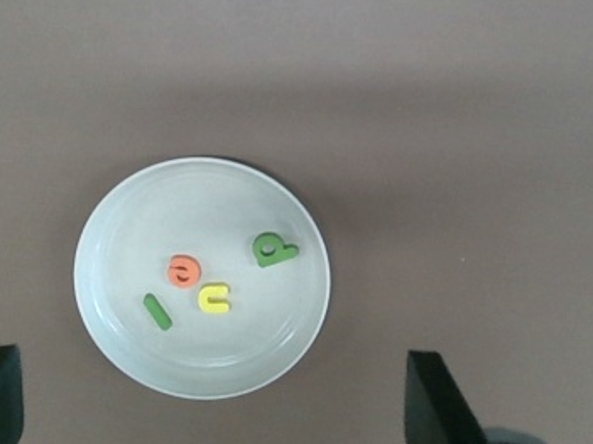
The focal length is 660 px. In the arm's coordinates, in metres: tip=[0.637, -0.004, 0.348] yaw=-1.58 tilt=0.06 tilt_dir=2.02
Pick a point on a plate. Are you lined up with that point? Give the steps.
Plate: pixel (200, 259)
Spot straight below the gripper: (266, 139)
Gap right in the image ≈ -0.054 m
Gap up in the image ≈ -0.097 m
Image right, in the arm's axes = (cos(yaw), sin(yaw)) = (cos(-1.58), sin(-1.58)) = (-0.009, -1.000)
Image up, in the arm's axes = (-sin(yaw), cos(yaw)) = (1.000, -0.009)
Move = gap right × image right + gap up × image up = -0.054 × (-0.009, -1.000) + (-0.097) × (1.000, -0.009) = (-0.097, 0.055) m
Target = tip + move = (0.637, -0.004) + (-0.097, 0.055) = (0.540, 0.051) m
Length of the move = √((-0.097)² + 0.055²) = 0.112 m
Lined up (within 0.02 m)? 0.112 ≥ 0.02, so no
